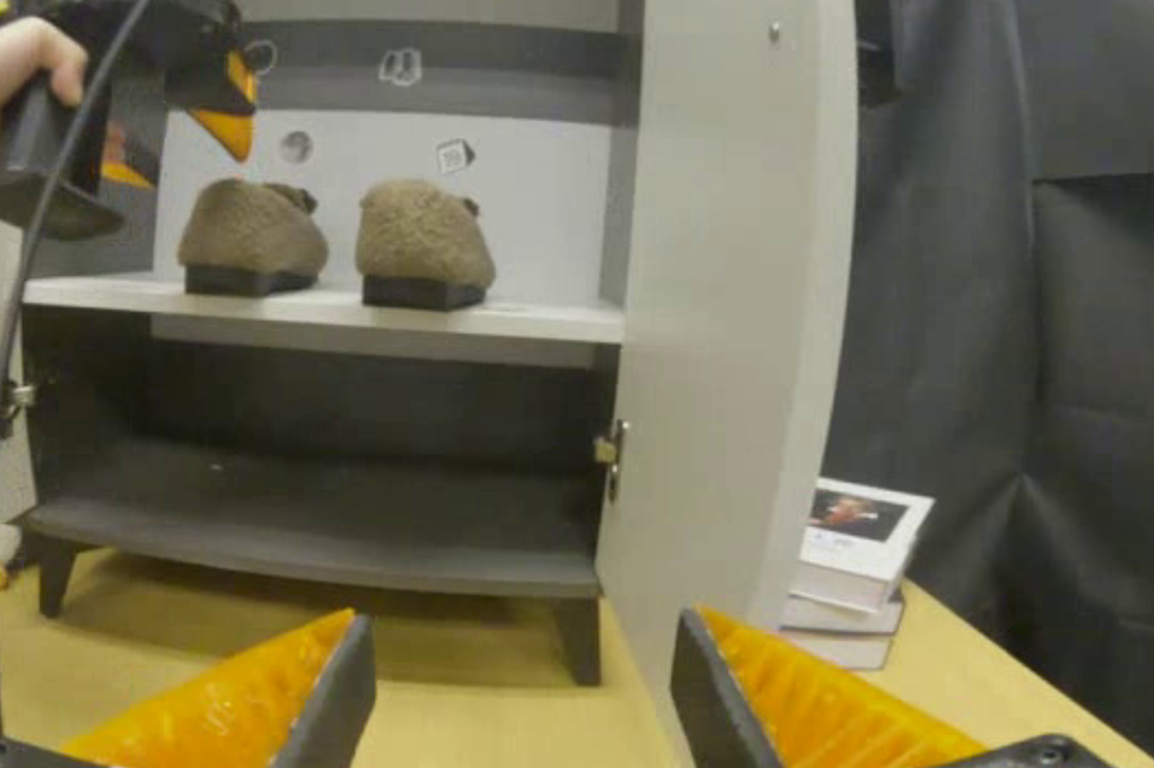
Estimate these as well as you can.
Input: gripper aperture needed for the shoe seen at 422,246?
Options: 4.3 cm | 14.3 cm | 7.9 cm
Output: 7.9 cm
